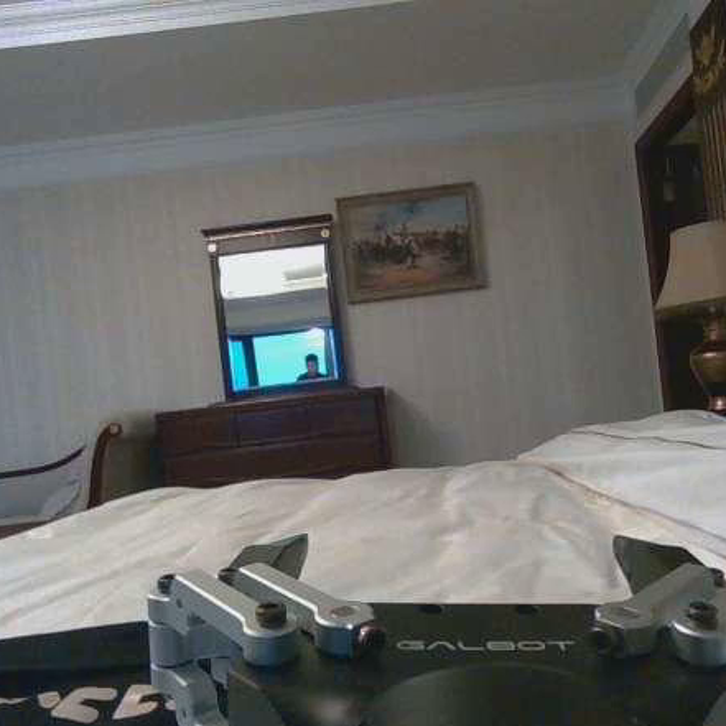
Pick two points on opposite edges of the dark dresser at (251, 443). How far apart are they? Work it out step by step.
Real size ~ 112.8 cm
Opposite edges: (162, 454), (385, 427)
Size in the image = sqrt((385 - 162)**2 + (454 - 427)**2) = 225 px
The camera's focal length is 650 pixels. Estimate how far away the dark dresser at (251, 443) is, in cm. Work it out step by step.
Depth = focal length * real size / size in the image = 650 * 112.8 / 225 = 325.9 cm
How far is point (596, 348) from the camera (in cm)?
369.2
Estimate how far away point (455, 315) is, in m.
3.689
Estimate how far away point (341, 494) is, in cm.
128.1
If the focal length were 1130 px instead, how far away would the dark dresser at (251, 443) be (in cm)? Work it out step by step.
Depth = focal length * real size / size in the image = 1130 * 112.8 / 225 = 566.5 cm
